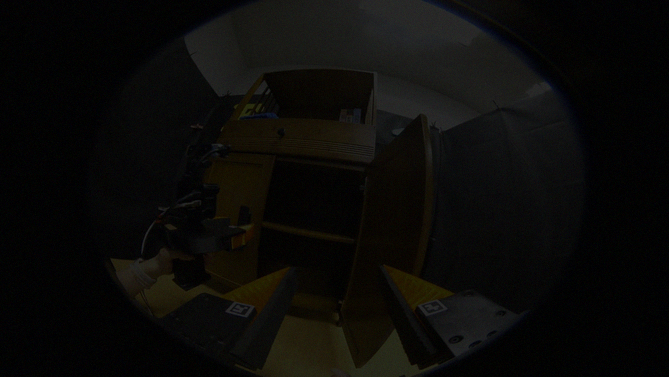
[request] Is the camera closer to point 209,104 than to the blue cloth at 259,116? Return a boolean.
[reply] False
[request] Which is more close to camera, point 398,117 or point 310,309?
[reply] That's point 310,309.
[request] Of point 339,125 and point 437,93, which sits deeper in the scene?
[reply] I think point 437,93.
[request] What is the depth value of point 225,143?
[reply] Approximately 48.9 cm.
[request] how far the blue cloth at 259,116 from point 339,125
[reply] Close to 33.8 cm.
